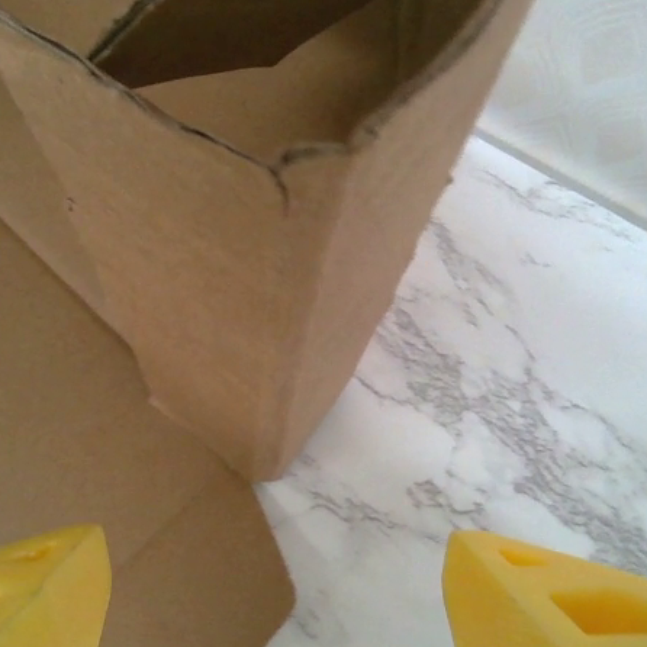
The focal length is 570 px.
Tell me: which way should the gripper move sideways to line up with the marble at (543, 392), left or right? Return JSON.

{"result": "right"}

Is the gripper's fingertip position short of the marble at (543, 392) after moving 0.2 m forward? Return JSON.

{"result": false}

